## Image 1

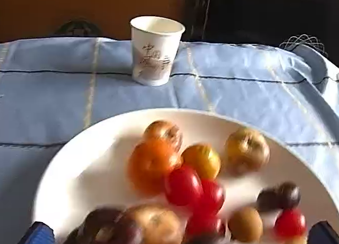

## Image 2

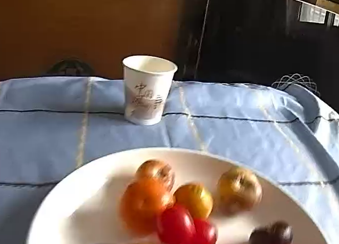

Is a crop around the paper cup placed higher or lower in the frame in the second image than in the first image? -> lower
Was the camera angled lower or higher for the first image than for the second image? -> lower
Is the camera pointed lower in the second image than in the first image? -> no
